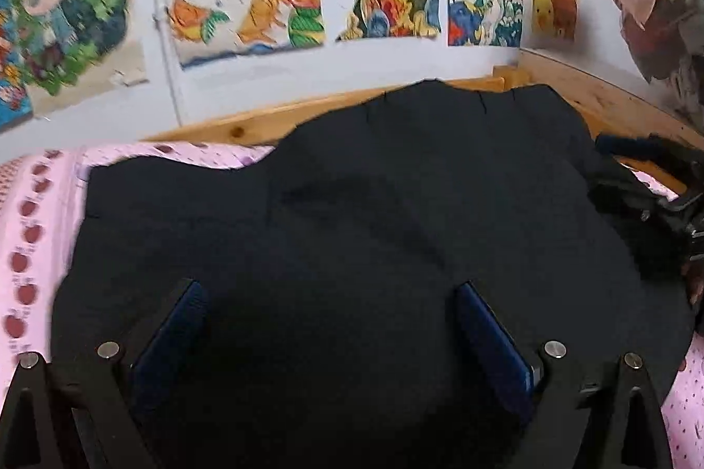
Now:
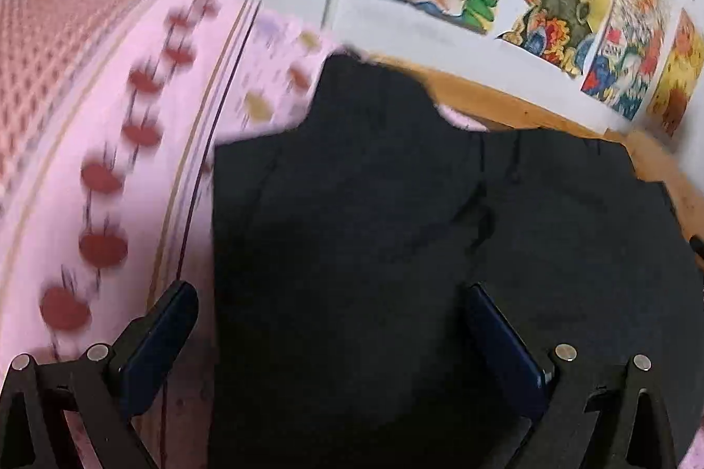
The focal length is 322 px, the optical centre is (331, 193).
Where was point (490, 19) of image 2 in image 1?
[321, 29]
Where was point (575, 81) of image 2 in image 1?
[438, 40]
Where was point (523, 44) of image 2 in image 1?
[365, 34]
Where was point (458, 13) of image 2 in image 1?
[286, 40]
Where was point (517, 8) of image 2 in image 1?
[343, 5]
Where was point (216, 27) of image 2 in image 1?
[53, 194]
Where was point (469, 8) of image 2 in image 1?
[295, 30]
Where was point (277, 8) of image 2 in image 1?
[135, 111]
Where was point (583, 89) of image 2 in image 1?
[450, 44]
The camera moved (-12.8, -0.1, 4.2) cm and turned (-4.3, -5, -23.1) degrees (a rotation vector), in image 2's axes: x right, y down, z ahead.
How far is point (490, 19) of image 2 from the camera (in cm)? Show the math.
Match in image 1: (321, 29)
Lens distortion: too large to triangulate
Estimated depth ≈ 44.6 cm
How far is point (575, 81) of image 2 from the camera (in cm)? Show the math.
Match in image 1: (438, 40)
Lens distortion: too large to triangulate
Estimated depth ≈ 50.4 cm
